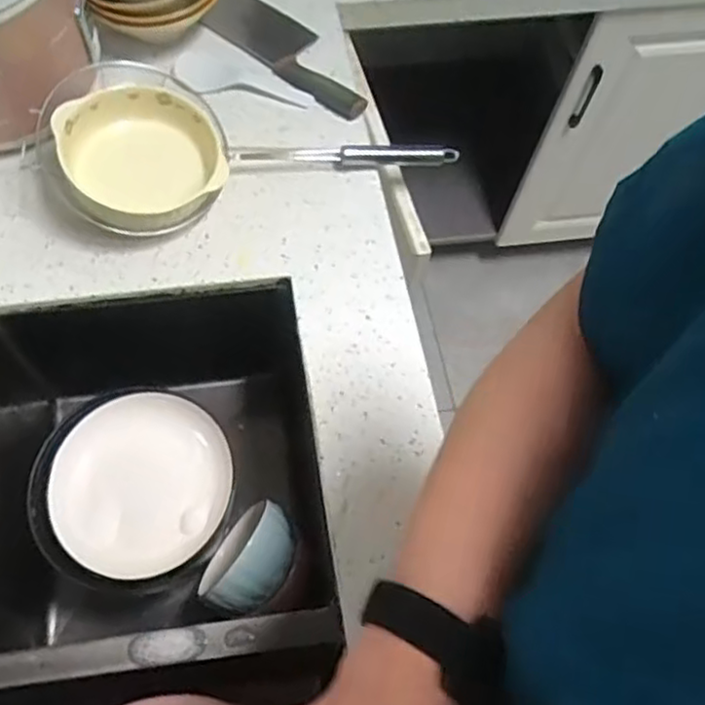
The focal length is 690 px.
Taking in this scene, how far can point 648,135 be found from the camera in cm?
133.4

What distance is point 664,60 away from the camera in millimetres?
1152

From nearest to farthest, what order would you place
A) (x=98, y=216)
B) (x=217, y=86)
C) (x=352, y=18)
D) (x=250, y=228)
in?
(x=98, y=216) → (x=250, y=228) → (x=217, y=86) → (x=352, y=18)

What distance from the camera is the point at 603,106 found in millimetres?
1224

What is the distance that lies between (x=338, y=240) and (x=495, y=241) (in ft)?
3.07

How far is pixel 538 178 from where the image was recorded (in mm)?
1384

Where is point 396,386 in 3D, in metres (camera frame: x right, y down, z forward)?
(0.041, 0.031, 0.670)

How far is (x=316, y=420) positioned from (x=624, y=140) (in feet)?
3.24

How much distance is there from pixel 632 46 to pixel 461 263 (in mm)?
637

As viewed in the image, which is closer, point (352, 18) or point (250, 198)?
point (250, 198)

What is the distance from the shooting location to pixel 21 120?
726 millimetres

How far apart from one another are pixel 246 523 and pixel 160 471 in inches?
4.35

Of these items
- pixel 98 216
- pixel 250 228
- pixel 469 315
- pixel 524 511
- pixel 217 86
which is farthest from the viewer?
pixel 469 315

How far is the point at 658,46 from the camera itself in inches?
43.88

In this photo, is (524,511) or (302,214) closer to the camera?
(524,511)

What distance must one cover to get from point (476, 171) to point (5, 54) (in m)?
1.26

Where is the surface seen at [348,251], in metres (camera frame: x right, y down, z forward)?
(-0.006, -0.108, 0.735)

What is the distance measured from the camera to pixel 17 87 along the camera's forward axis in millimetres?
729

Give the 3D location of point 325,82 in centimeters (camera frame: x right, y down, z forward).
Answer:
(-3.3, -32.6, 82.0)

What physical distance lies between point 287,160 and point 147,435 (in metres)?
0.34

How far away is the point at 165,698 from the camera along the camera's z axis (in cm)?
60.8

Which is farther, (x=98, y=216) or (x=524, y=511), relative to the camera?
(x=98, y=216)

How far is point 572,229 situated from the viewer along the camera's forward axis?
5.145 ft
